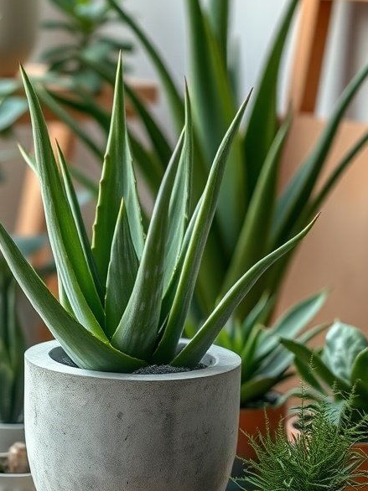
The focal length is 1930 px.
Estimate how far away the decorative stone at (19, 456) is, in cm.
171.8
